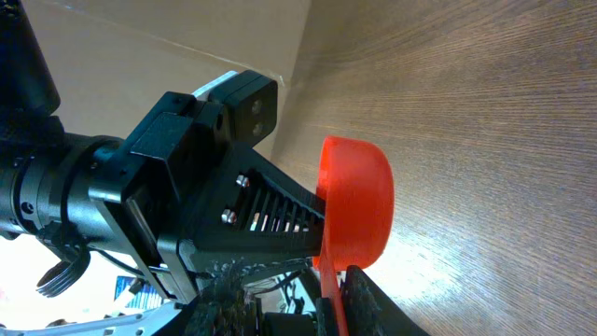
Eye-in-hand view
| greater camera distance (point (222, 47), point (344, 123)) | Point (222, 47). |
| direct distance point (173, 69)–point (275, 220) | 72 centimeters. |
| nearest to cam (point (275, 220)|point (298, 301)) | Point (275, 220). |
| point (67, 270) depth from viewpoint | 14 centimeters. |
